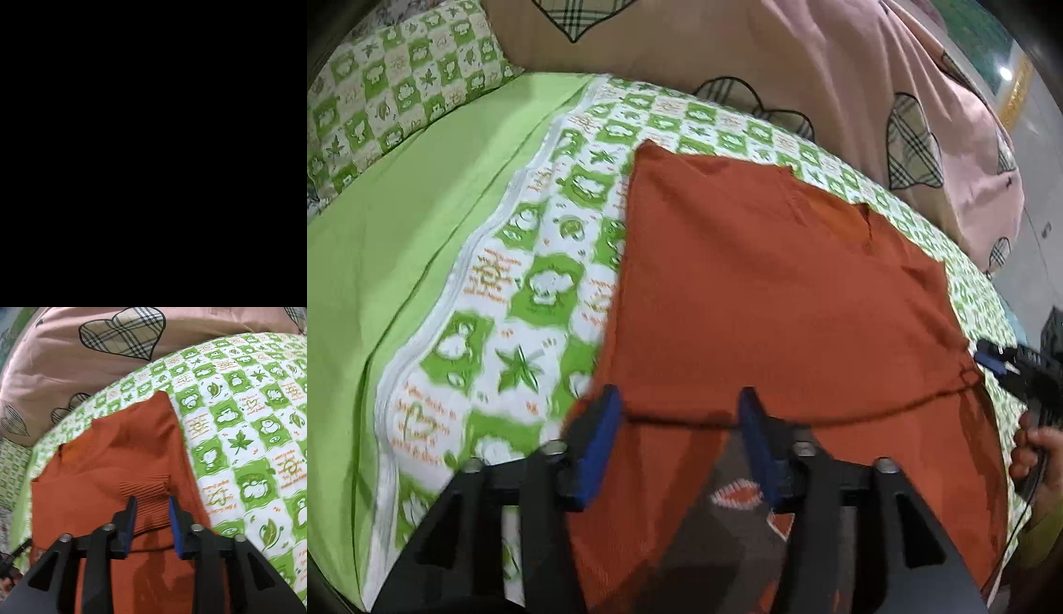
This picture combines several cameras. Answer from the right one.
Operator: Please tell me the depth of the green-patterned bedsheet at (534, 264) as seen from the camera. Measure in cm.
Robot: Roughly 15.5 cm.
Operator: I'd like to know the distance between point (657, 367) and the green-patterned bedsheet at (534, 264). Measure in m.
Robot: About 0.094 m apart.
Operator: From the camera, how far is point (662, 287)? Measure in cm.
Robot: Depth: 15.9 cm.
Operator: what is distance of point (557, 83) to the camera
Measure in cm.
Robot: Maybe 27.5 cm.
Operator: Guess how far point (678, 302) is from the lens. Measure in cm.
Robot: Roughly 15.8 cm from the viewpoint.
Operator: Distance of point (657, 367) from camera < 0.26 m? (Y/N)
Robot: Y
